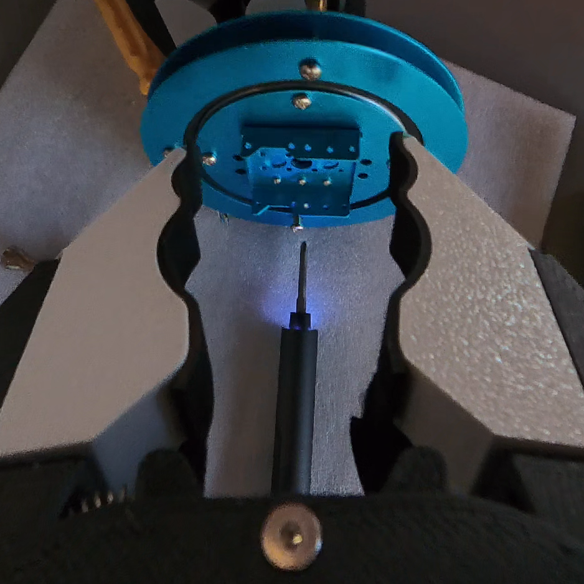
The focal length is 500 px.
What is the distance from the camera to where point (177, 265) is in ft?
0.337

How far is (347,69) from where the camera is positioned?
0.136 metres

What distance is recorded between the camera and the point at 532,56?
26.0 cm

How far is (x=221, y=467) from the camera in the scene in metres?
0.239

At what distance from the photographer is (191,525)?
0.189 ft

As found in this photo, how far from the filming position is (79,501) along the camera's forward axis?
0.222 feet

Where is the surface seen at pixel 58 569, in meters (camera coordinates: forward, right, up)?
(0.055, -0.022, -0.025)

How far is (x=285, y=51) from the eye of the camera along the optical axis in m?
0.131

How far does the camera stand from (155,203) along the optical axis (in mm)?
104

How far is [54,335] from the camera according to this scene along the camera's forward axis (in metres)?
0.080
